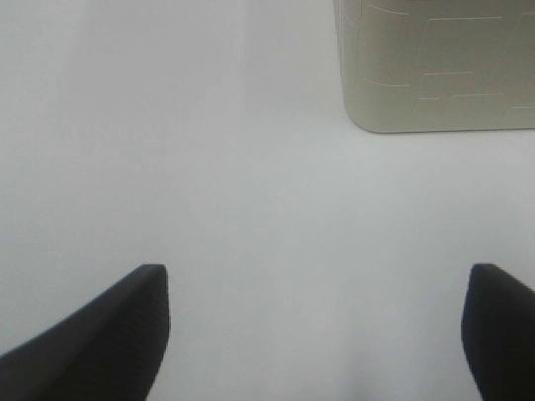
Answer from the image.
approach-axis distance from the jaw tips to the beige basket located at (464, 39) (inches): 9
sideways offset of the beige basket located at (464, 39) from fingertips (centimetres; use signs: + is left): -10
